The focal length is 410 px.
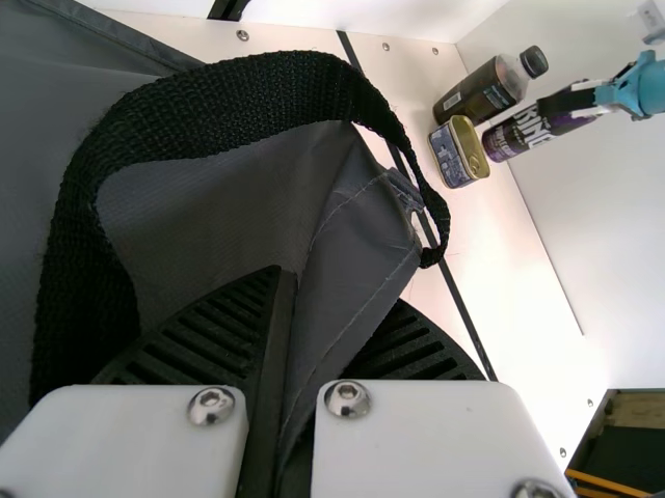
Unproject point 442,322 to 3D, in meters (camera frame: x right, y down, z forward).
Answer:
(0.137, 0.100, 0.507)

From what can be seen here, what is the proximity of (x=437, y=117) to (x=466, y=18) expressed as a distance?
0.656ft

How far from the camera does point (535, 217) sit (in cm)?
72.7

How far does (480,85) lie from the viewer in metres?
0.57

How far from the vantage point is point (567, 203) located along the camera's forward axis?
685 mm

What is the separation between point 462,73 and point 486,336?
0.48 metres

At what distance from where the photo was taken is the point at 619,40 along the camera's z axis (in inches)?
22.89

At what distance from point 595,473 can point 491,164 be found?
172.9 centimetres

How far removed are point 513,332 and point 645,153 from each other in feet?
1.07

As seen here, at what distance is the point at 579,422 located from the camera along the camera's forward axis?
0.62m

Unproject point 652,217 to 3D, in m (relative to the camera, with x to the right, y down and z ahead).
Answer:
(0.479, -0.038, 0.602)

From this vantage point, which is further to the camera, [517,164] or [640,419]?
[640,419]

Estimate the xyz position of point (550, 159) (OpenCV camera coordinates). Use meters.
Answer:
(0.373, -0.143, 0.690)

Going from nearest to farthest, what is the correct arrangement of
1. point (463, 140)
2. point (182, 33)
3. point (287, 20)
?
1. point (182, 33)
2. point (287, 20)
3. point (463, 140)

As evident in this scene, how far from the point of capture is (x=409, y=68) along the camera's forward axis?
25.00 inches

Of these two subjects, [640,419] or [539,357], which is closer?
[539,357]

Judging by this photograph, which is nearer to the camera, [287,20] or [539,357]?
[287,20]

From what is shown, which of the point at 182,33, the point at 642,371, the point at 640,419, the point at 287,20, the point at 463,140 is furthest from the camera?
the point at 640,419

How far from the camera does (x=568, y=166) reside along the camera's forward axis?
2.201ft

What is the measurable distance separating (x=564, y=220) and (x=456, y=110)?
0.923ft

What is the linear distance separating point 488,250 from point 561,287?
0.21 m

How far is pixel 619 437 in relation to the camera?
1.81 meters

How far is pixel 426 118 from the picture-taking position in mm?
621
